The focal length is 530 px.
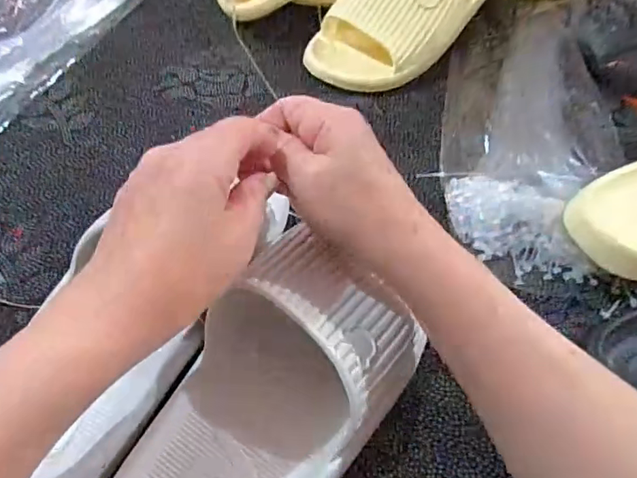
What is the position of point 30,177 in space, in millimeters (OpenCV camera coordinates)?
(-235, -50, 401)

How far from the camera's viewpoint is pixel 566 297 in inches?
15.65

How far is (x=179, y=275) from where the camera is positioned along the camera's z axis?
0.222m

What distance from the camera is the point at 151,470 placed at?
0.888ft

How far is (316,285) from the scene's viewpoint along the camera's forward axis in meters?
0.301

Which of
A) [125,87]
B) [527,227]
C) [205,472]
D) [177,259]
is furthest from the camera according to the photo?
[125,87]

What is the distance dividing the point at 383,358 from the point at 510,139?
0.840ft

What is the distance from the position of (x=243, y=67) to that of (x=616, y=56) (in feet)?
1.101

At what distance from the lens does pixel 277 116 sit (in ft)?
1.016

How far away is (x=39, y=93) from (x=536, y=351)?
17.48 inches

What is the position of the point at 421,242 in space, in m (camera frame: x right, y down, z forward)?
(0.051, 0.002, 0.278)

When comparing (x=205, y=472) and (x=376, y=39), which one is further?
(x=376, y=39)

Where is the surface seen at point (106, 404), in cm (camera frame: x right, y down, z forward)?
(-11.9, 9.3, 27.8)

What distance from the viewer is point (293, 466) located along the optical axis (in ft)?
0.938

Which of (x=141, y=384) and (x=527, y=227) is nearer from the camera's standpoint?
(x=141, y=384)

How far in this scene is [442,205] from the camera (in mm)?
422

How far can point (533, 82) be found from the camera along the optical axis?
519 millimetres

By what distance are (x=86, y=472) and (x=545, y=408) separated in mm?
240

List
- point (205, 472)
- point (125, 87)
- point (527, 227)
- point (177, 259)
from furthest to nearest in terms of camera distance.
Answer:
point (125, 87) > point (527, 227) > point (205, 472) > point (177, 259)

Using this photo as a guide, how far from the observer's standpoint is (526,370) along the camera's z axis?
0.892 feet

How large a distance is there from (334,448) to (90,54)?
1.403ft

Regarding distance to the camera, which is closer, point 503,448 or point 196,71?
point 503,448

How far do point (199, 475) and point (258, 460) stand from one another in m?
0.034
